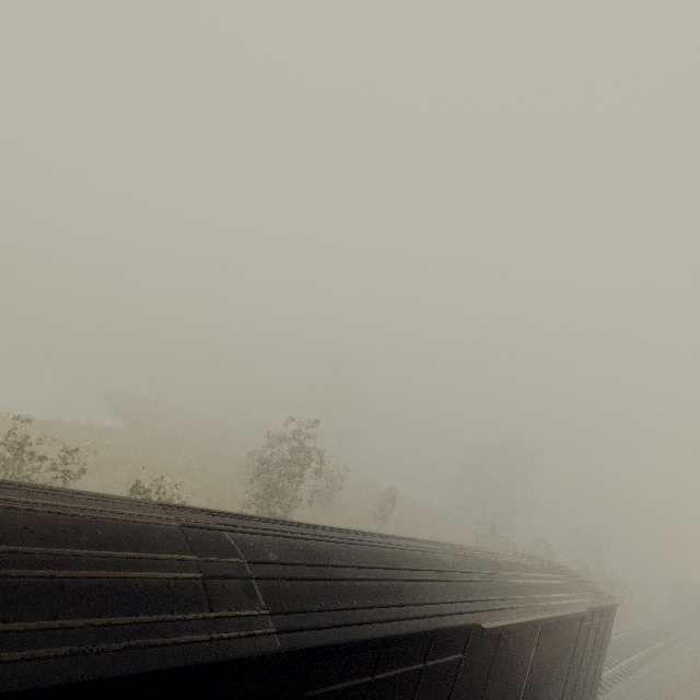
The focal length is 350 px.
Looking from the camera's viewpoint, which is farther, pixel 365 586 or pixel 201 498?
pixel 201 498

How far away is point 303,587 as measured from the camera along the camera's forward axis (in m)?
5.01

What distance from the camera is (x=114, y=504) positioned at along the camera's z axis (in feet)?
16.9

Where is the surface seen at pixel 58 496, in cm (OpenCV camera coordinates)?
(-400, 201, 481)

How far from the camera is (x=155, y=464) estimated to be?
23.7 m

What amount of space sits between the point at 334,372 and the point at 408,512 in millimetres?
30090

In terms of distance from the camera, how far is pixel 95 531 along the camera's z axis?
414 cm

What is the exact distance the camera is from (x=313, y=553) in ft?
19.9

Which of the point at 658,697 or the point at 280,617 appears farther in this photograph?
the point at 658,697

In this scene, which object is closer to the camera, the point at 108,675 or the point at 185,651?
the point at 108,675

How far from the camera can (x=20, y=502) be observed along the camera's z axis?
4.17m

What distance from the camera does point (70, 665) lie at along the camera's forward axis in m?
2.73

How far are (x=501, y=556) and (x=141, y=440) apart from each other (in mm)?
25370

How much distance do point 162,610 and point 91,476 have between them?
18624 mm

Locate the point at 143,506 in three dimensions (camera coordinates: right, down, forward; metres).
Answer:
(-3.24, 2.47, 5.51)

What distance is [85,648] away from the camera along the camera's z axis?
2.87 meters

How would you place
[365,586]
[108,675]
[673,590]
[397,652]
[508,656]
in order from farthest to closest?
[673,590] → [508,656] → [365,586] → [397,652] → [108,675]

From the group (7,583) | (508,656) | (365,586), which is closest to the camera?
(7,583)

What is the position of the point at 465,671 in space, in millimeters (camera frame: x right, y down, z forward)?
(2219, 6173, 6730)

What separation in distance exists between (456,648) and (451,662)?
243mm
